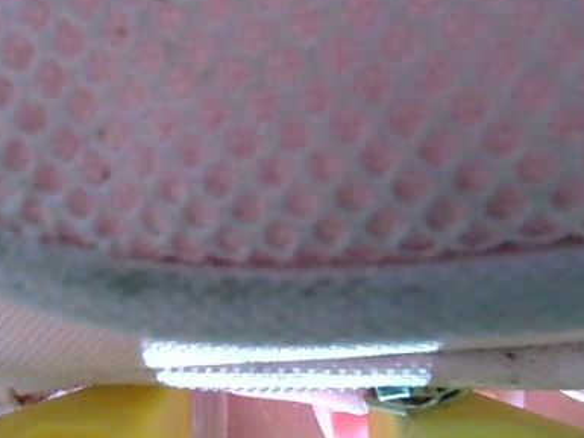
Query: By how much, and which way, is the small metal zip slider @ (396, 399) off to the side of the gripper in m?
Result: right 0.014 meters
